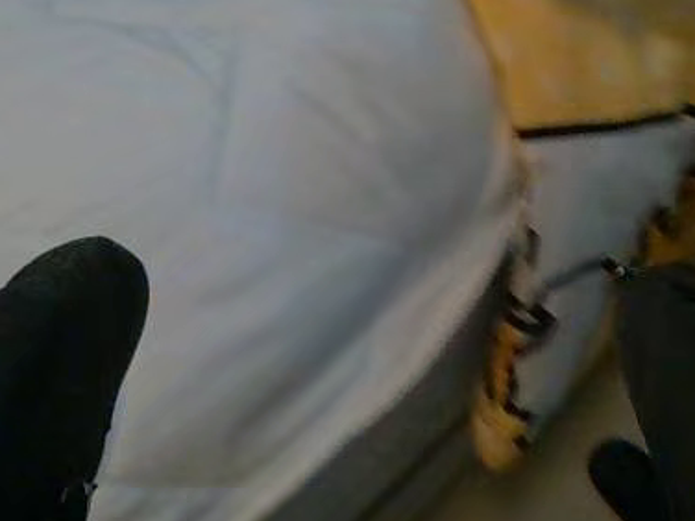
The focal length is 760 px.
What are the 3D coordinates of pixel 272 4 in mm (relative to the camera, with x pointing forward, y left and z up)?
(329, 33, 114)

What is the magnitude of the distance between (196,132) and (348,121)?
0.063m

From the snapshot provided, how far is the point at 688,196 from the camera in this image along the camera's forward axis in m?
0.432

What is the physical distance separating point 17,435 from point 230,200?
237 millimetres

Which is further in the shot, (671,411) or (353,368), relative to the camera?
(353,368)

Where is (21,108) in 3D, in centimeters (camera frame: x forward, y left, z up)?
(31.1, 13.9, 6.5)

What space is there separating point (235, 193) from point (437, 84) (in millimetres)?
99

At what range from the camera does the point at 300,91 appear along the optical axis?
314 mm

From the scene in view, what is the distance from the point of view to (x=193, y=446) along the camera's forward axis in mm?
294

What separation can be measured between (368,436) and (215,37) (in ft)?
0.673

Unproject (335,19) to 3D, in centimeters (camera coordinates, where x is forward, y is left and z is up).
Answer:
(32.5, 0.5, 10.6)

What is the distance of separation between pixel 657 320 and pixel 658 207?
32.6 cm

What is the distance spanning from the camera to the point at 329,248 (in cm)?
30.8

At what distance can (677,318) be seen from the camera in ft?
0.287

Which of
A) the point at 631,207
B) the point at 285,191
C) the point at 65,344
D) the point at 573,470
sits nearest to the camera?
the point at 65,344

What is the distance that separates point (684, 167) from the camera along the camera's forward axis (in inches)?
15.58

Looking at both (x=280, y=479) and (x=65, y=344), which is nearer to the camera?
(x=65, y=344)

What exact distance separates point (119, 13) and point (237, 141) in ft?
0.294

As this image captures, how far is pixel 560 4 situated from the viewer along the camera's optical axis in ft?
1.069

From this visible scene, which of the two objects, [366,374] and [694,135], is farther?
[694,135]

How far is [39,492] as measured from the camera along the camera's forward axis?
0.071 m

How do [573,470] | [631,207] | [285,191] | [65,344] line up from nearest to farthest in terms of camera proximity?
1. [65,344]
2. [285,191]
3. [631,207]
4. [573,470]

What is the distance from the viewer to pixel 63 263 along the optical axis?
0.085m
